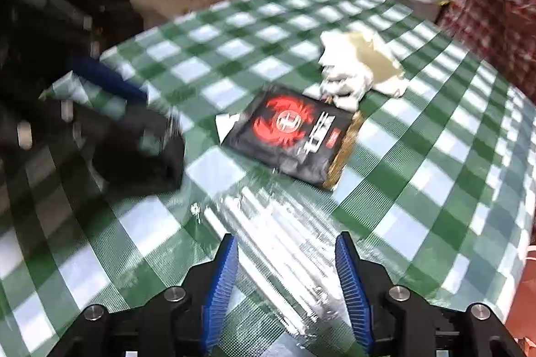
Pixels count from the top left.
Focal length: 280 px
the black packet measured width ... 87 millimeters.
